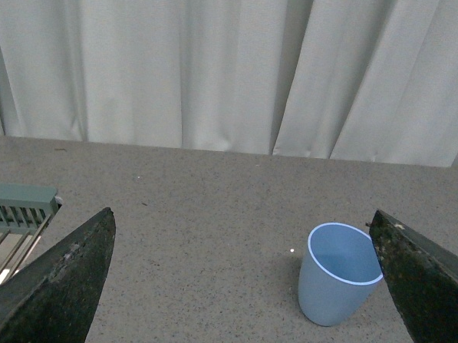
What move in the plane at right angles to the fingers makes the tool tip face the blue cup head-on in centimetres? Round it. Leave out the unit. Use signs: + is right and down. +11, +19
